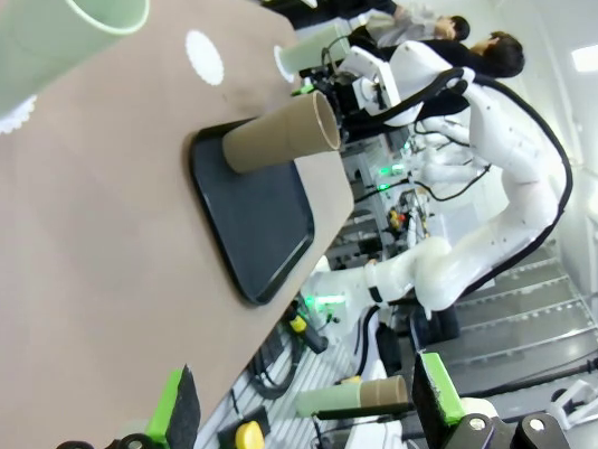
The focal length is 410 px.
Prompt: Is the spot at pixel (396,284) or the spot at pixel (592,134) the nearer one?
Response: the spot at pixel (396,284)

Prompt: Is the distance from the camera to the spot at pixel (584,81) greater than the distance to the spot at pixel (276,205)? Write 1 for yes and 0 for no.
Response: 1

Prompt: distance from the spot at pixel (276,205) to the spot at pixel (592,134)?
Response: about 3.53 m

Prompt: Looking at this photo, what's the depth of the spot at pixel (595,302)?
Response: about 3.26 m

